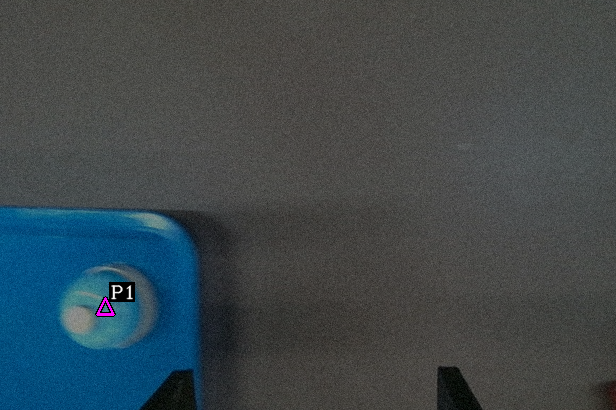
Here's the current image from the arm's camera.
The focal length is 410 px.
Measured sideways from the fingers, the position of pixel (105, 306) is 15.5 centimeters to the left.
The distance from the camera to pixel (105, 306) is 28.8 centimeters.
